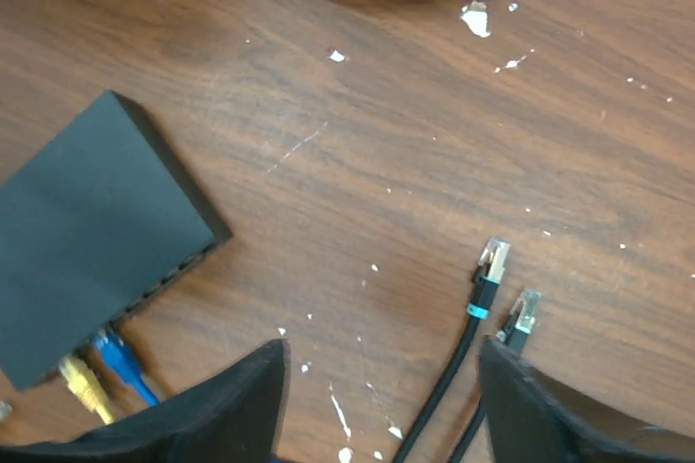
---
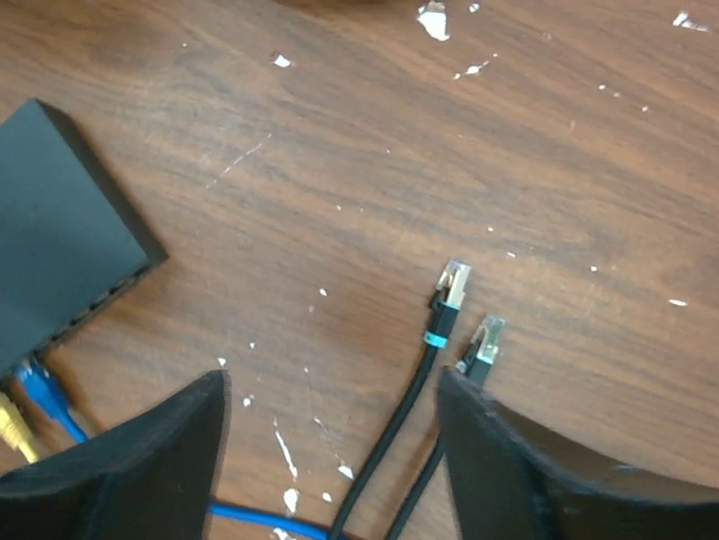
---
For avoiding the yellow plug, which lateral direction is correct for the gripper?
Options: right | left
right

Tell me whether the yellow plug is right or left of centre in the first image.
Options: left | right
left

